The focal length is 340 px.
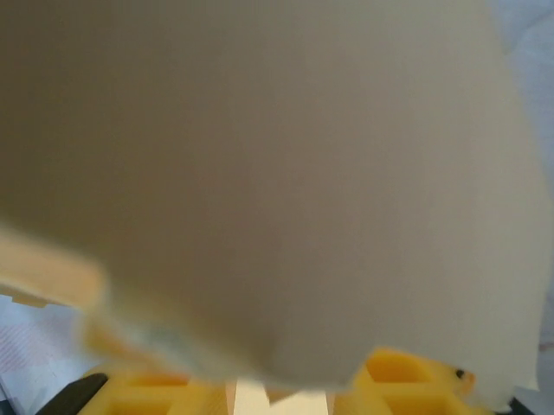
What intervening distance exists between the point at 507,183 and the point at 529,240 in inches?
0.64

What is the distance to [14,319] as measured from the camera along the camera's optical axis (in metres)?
0.430

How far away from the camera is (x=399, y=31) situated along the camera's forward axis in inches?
4.56

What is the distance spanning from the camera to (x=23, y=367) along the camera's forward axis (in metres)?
0.390

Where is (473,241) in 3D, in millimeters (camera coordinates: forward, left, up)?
(99, -59, -10)

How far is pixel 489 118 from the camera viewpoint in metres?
0.098

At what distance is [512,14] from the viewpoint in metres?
0.095

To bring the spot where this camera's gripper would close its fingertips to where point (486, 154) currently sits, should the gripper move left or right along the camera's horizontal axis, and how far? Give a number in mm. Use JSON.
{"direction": "right", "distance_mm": 60}

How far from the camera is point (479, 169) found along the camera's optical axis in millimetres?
99

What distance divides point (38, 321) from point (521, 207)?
0.437 metres

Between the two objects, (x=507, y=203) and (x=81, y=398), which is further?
(x=507, y=203)

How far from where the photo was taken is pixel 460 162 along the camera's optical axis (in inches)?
4.02

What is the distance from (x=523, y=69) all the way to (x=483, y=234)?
0.154 ft

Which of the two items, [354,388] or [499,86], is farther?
[499,86]

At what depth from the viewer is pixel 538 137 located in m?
0.090

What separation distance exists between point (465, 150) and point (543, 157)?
1.9 cm

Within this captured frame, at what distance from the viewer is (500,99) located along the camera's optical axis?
96 millimetres

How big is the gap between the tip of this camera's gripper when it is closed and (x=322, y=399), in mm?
51

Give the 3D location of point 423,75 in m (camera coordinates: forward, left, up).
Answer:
(0.110, -0.049, 0.043)

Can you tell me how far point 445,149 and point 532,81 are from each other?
27mm

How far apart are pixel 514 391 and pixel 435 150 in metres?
0.071

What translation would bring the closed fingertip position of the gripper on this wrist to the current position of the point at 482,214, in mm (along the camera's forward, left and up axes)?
(5, -59, 33)

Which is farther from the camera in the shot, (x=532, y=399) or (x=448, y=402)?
(x=532, y=399)

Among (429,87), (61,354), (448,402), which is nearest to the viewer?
(448,402)

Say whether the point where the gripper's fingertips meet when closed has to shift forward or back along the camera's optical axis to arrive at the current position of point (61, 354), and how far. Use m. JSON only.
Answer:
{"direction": "forward", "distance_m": 0.221}

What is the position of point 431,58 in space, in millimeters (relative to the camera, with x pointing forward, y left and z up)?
(109, -51, 49)

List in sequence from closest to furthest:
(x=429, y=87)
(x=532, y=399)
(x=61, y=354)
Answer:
(x=532, y=399) < (x=429, y=87) < (x=61, y=354)
